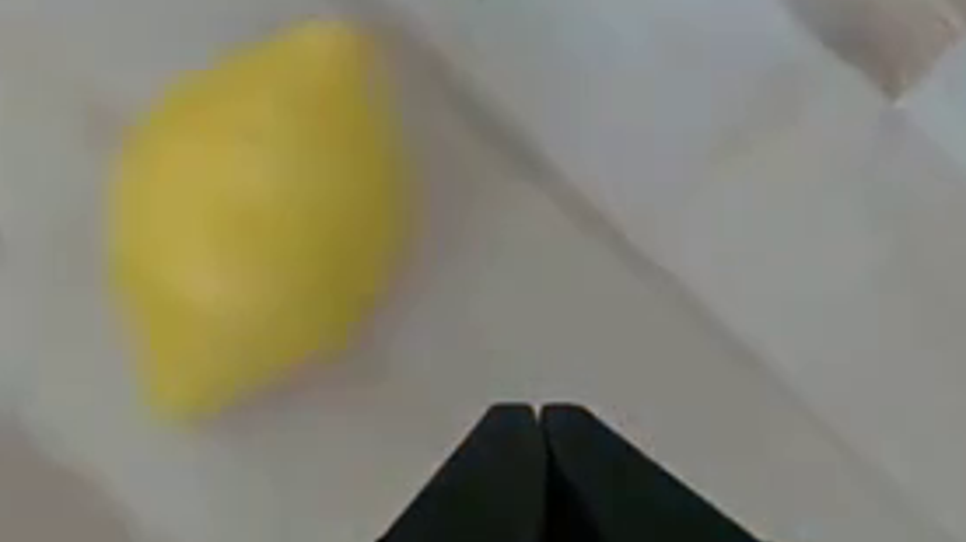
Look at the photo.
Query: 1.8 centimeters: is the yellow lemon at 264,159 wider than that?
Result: yes
